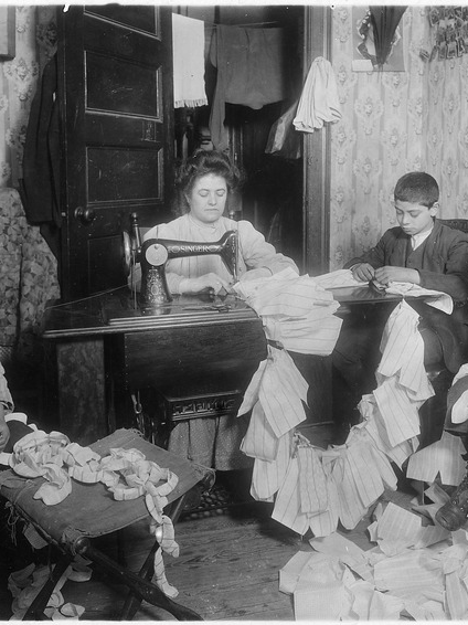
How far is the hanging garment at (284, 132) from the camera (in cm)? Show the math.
Endpoints: (295, 101), (294, 156)
Actual span ~ 33.9 cm
Apparent span = sqrt((295 - 294)**2 + (156 - 101)**2) = 55 px
Focal length ~ 750 px
Depth = focal length * actual span / apparent span = 750 * 33.9 / 55 = 462.3 cm
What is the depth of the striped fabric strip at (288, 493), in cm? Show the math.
Endpoints: (291, 462), (304, 534)
Actual span ~ 25.6 cm
Apparent span = sqrt((304 - 291)**2 + (534 - 462)**2) = 73 px
Depth = focal length * actual span / apparent span = 750 * 25.6 / 73 = 263.0 cm
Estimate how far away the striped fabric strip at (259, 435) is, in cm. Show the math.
Endpoints: (258, 402), (258, 459)
Actual span ~ 19.3 cm
Apparent span = 459 - 402 = 57 px
Depth = focal length * actual span / apparent span = 750 * 19.3 / 57 = 253.9 cm
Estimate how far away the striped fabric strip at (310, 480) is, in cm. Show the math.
Endpoints: (308, 444), (312, 516)
Actual span ~ 25.5 cm
Apparent span = sqrt((312 - 308)**2 + (516 - 444)**2) = 72 px
Depth = focal length * actual span / apparent span = 750 * 25.5 / 72 = 265.6 cm
